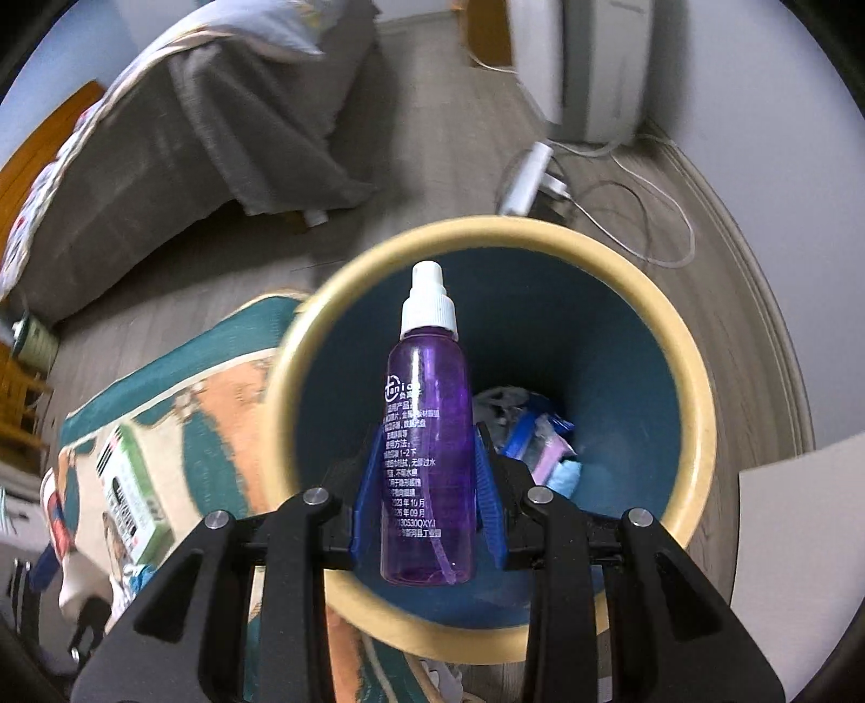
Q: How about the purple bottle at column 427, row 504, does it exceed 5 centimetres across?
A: No.
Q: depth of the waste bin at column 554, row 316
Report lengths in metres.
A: It's about 0.242 metres away.
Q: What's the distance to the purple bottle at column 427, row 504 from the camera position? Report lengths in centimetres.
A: The depth is 9.3 centimetres.
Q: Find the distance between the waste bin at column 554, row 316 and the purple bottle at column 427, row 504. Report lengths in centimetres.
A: They're about 19.2 centimetres apart.
